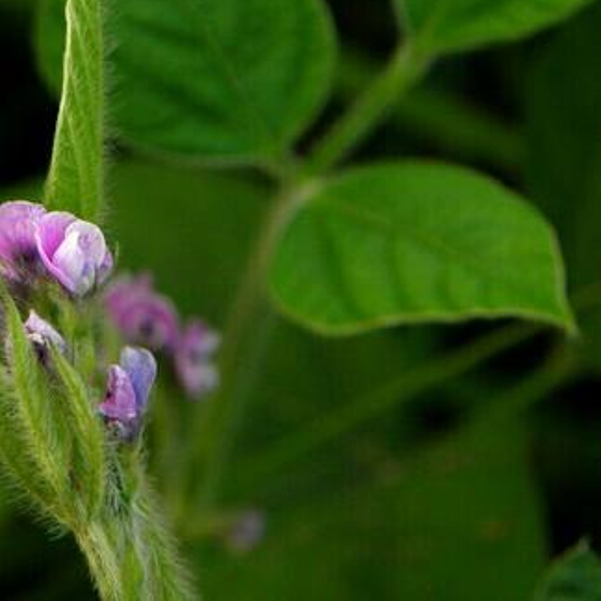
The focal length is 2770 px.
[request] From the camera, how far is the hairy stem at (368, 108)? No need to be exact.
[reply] From the lens, the hairy stem at (368, 108) is about 12 inches away.
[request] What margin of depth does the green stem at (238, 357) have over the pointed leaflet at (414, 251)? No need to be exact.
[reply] The depth offset of the green stem at (238, 357) relative to the pointed leaflet at (414, 251) is 2 inches.
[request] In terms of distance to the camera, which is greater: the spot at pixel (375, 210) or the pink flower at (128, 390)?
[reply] Of the spot at pixel (375, 210) and the pink flower at (128, 390), the one with the larger depth is the spot at pixel (375, 210).
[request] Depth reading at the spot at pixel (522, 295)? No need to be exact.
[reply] The spot at pixel (522, 295) lies at roughly 11 inches from the camera.
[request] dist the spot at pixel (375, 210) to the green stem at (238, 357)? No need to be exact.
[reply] The actual distance between the spot at pixel (375, 210) and the green stem at (238, 357) is close to 2 inches.
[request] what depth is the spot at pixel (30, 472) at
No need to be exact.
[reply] The depth of the spot at pixel (30, 472) is 9 inches.
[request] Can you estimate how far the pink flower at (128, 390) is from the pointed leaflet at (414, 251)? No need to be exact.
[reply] The distance separating the pointed leaflet at (414, 251) and the pink flower at (128, 390) is roughly 3 inches.
